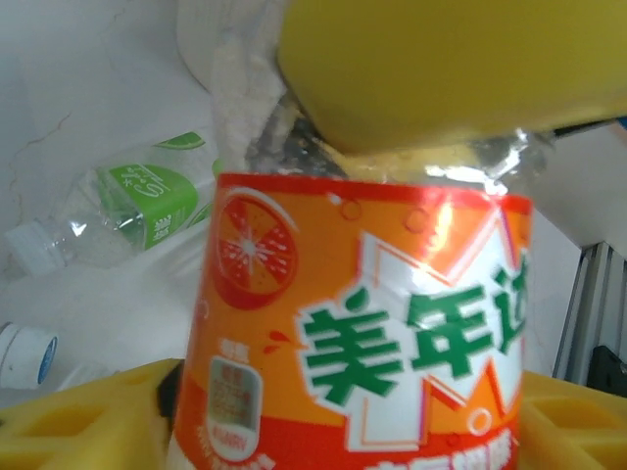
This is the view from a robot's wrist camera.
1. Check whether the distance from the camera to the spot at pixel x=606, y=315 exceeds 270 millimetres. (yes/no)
Yes
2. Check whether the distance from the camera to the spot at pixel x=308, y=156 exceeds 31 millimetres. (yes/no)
Yes
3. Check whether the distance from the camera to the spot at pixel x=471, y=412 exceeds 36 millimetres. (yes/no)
Yes
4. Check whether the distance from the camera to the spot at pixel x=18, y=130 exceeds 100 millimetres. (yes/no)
Yes
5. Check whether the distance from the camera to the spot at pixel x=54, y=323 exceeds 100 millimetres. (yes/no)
Yes
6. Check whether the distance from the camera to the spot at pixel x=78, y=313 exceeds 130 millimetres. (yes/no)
Yes
